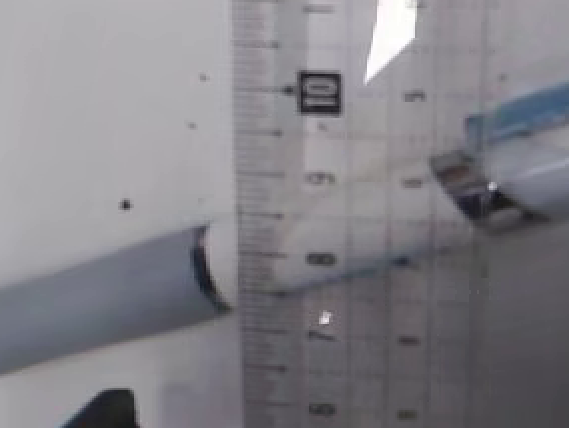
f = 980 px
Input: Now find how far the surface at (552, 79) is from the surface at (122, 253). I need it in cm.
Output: About 5.9 centimetres.
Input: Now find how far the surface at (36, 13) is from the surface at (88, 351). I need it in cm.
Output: About 4.5 centimetres.
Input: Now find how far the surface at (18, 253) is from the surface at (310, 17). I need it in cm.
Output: About 5.2 centimetres.
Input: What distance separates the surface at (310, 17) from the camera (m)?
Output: About 0.122 metres.
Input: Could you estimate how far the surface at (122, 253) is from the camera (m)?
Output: About 0.131 metres.
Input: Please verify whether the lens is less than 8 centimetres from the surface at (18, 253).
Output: No.
